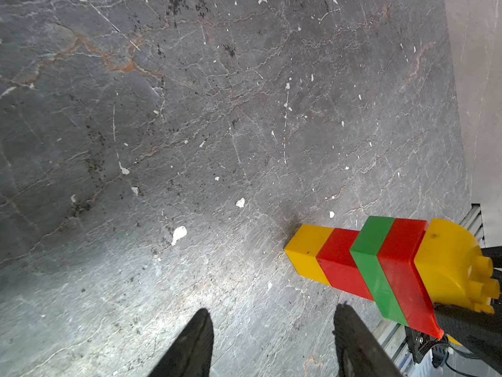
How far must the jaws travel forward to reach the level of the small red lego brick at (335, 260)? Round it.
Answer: Roughly 3 inches ahead of the tips.
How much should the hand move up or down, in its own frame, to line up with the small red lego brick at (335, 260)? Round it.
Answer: Shift 2 inches down.
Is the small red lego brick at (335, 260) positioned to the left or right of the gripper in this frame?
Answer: Easy: right.
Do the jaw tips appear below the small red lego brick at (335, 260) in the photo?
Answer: Yes.
